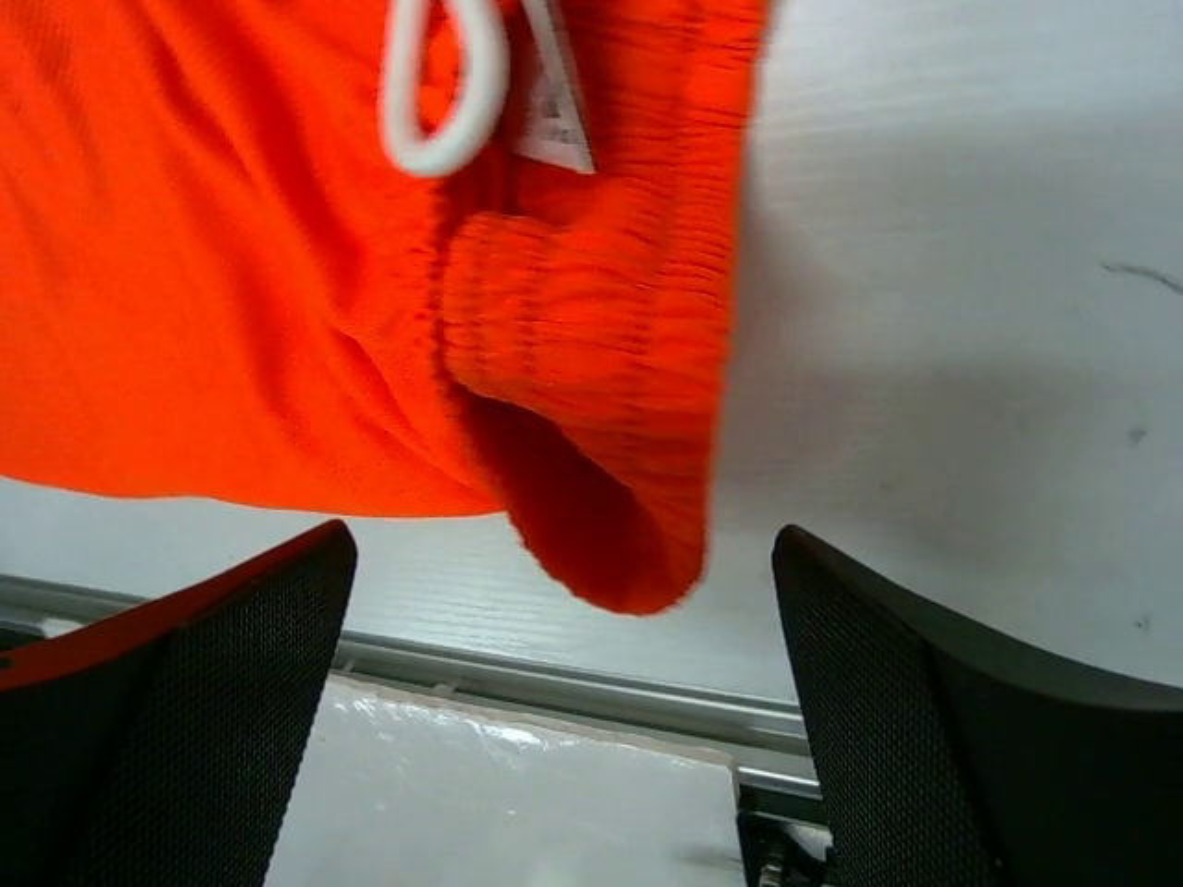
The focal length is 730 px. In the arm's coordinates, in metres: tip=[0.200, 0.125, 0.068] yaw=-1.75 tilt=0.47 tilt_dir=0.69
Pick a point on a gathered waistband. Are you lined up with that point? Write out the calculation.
Gathered waistband: at (610, 316)
Where the gripper would land: (647, 405)
Error right in the picture ≈ -0.003 m
Error up in the picture ≈ 0.034 m
Picture right, in the arm's axes = (cos(yaw), sin(yaw)) = (cos(-1.75), sin(-1.75)) = (-0.178, -0.984)
Picture up, in the arm's axes = (-sin(yaw), cos(yaw)) = (0.984, -0.178)
Move = error right · picture right + error up · picture up = -0.003 · (-0.178, -0.984) + 0.034 · (0.984, -0.178) = (0.034, -0.003) m
Target = tip + move = (0.200, 0.125) + (0.034, -0.003) = (0.234, 0.122) m
Distance to move = √(0.034² + (-0.003)²) = 0.034 m
Lined up (within 0.02 m)? 0.034 ≥ 0.02, so no
